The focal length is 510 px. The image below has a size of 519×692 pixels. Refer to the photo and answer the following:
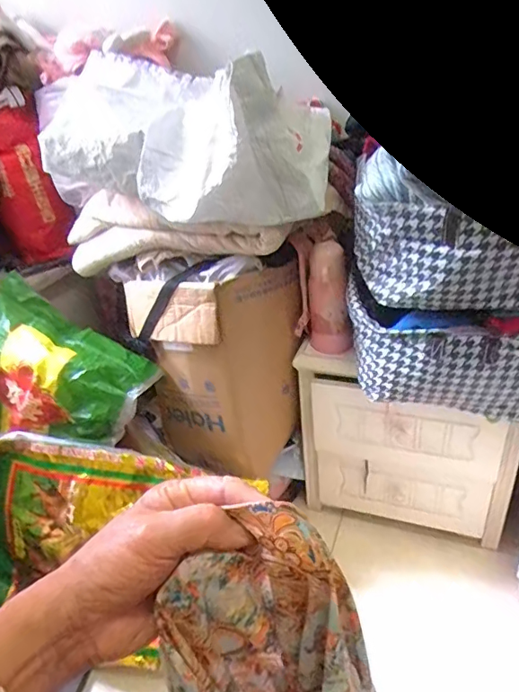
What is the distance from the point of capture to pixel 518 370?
79.8 cm

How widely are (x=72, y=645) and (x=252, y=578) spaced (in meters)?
0.105

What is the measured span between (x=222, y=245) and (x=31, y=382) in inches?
18.41

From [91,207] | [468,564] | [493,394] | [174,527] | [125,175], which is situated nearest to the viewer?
[174,527]

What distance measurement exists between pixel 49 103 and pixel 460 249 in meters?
0.965

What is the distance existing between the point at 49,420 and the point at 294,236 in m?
0.610

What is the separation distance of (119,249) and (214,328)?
0.833 ft

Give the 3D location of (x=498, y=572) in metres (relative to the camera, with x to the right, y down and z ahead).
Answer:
(0.518, 0.490, 1.108)

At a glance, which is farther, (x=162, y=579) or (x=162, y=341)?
(x=162, y=341)

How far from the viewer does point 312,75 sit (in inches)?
61.03

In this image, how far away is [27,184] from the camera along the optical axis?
4.121ft

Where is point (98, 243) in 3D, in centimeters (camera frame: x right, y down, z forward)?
(-33.6, -21.5, 106.9)

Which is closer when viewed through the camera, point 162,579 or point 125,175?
point 162,579

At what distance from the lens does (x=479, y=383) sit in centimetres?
81.4

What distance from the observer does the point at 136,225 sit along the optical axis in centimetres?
98.6

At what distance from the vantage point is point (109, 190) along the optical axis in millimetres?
973

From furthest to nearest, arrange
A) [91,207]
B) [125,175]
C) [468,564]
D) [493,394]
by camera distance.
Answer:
1. [468,564]
2. [91,207]
3. [125,175]
4. [493,394]

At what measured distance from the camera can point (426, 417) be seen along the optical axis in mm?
978

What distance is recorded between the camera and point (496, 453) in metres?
0.982

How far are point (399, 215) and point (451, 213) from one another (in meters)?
0.072

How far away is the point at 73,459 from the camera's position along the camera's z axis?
1.035m

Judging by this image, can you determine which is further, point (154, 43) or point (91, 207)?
point (154, 43)

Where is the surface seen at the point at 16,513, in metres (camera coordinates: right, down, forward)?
(-0.496, 0.342, 1.047)
